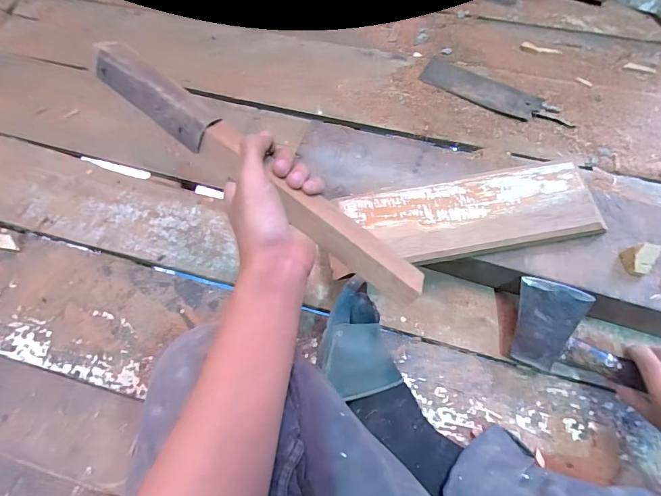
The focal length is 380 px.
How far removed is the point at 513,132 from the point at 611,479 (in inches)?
20.52

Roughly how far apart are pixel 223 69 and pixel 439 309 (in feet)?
2.003

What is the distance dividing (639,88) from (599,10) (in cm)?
20.5

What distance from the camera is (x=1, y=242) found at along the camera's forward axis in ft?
1.948

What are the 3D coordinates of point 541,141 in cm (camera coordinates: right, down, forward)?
(36.1, -18.2, 64.4)

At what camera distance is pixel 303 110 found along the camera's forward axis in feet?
2.298

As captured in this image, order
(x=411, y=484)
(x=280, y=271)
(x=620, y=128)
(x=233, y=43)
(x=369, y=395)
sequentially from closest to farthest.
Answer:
(x=280, y=271) → (x=411, y=484) → (x=369, y=395) → (x=620, y=128) → (x=233, y=43)

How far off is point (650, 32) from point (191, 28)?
934 millimetres

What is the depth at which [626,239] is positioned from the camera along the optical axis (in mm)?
484

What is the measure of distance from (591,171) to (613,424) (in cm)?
38.4

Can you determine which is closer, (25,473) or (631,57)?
(25,473)

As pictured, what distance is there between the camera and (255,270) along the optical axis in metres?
0.269

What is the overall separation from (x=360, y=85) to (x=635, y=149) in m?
0.486

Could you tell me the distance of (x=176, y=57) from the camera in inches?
30.28

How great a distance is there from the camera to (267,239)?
0.273 metres

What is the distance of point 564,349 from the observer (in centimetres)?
46.0

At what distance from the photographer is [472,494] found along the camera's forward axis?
0.360m

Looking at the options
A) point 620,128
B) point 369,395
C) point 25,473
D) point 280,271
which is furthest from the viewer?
point 620,128

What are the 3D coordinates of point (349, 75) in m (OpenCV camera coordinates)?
(0.036, -0.331, 0.723)

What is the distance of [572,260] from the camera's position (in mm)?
470

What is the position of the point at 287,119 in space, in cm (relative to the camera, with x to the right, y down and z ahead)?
(-8.0, -24.0, 70.1)

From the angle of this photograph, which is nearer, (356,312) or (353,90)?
(356,312)

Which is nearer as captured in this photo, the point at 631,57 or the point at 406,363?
the point at 406,363
